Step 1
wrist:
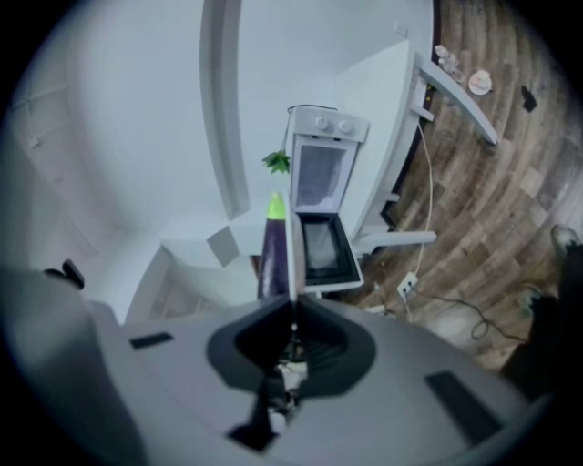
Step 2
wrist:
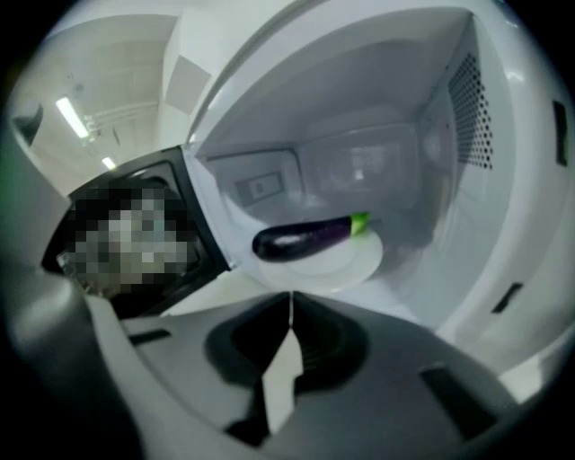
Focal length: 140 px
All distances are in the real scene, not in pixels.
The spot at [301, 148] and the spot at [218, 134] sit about 25 centimeters from each other.
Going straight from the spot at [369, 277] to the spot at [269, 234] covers 12 centimeters.
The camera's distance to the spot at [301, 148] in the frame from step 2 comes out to 32 centimeters.
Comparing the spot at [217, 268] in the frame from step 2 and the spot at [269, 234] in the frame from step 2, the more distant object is the spot at [217, 268] in the frame from step 2.
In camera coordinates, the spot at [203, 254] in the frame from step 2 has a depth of 21 centimeters.
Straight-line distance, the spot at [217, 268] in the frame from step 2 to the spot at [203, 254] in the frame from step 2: 4 centimeters.
